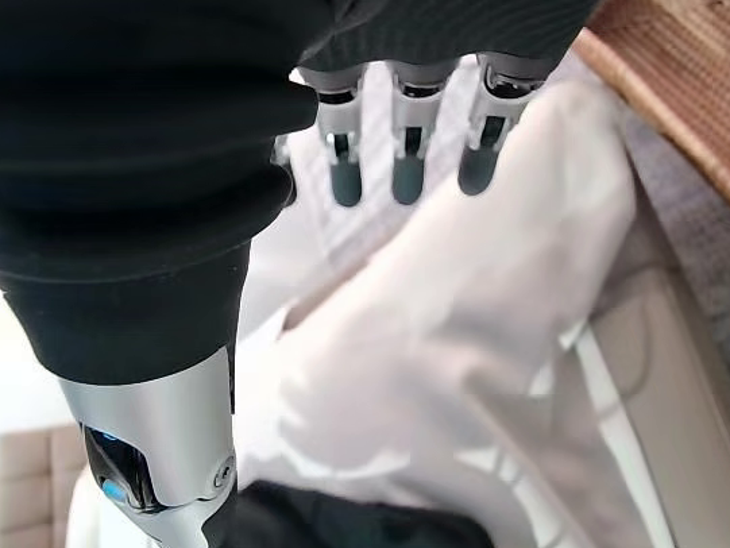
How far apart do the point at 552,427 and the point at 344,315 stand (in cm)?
19.3

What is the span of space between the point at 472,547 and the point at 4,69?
32.0 cm

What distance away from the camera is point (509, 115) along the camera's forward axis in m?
0.14

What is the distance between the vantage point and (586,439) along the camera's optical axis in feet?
1.06

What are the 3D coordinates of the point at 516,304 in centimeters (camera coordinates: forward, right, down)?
(33.4, 11.8, 2.4)

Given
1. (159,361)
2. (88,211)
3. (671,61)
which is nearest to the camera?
(88,211)

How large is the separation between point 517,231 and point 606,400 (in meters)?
0.15

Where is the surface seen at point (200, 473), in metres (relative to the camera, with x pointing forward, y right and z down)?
(0.099, -0.040, 0.049)

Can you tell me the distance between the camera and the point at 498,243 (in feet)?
1.18

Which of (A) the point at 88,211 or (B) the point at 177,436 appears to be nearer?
(A) the point at 88,211

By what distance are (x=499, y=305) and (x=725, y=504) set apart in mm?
201

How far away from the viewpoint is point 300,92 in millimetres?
67

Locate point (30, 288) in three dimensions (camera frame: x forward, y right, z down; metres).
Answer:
(0.061, -0.049, 0.002)

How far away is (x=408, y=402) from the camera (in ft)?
1.00

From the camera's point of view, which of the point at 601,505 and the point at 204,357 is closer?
the point at 204,357

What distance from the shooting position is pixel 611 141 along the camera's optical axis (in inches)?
15.49

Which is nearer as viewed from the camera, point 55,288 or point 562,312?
point 55,288

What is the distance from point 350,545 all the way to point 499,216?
288 mm

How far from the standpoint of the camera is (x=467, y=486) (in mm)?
282

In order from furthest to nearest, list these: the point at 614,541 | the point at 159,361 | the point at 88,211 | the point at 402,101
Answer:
1. the point at 614,541
2. the point at 402,101
3. the point at 159,361
4. the point at 88,211

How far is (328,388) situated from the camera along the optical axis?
1.145 feet

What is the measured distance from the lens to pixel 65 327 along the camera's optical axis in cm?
6.6

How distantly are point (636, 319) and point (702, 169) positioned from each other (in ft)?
0.38
